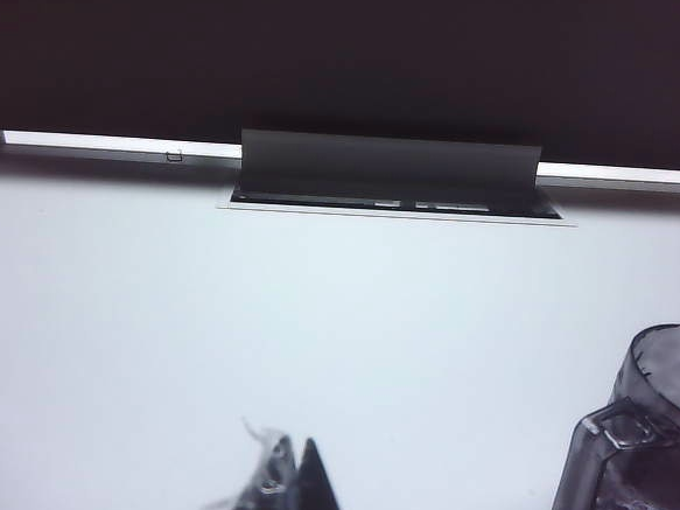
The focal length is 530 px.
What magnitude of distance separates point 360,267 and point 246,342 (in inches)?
5.47

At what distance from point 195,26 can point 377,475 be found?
50.3cm

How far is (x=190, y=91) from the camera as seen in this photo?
2.009 ft

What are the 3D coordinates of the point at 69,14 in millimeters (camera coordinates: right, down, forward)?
(-289, -257, 567)

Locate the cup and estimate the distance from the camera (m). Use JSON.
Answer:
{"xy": [646, 444], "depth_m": 0.209}

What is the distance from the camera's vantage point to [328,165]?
0.63 m

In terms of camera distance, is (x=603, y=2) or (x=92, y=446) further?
(x=603, y=2)

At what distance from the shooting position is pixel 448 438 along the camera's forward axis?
30.5 centimetres

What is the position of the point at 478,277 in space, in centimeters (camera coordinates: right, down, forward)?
(12.3, 2.0, 46.7)

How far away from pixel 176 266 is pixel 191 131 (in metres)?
0.25

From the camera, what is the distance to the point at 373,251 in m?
0.50

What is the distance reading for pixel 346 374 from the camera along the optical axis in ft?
1.14

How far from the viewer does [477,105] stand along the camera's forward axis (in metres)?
0.63

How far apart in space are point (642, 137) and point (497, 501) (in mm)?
554

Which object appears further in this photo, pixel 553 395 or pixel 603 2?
pixel 603 2

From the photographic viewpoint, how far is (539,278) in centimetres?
47.2

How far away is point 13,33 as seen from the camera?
57.6 centimetres

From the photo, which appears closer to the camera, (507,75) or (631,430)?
(631,430)
